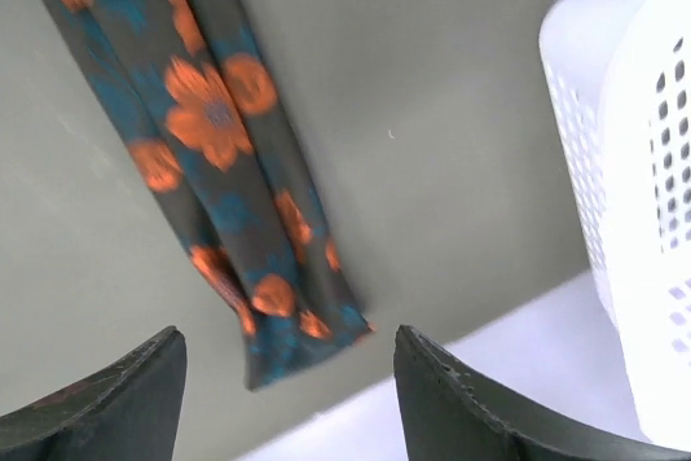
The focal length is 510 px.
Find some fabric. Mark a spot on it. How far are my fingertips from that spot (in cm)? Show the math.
Where the fingertips would meet: pixel (290, 342), depth: about 14.9 cm
Fabric: pixel (157, 33), depth: about 18.7 cm
Ahead = object depth - fingertip depth = 18.7 - 14.9 = 3.8 cm
Right of the fingertips: about -5.0 cm
Down from the fingertips: about -10.9 cm
Straight-line distance = sqrt(ahead^2 + right^2 + down^2) = sqrt(3.8^2 + (-5.0)^2 + (-10.9)^2) = 12.6 cm
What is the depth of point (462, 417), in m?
0.091
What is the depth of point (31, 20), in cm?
18.6
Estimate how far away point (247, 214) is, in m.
0.228
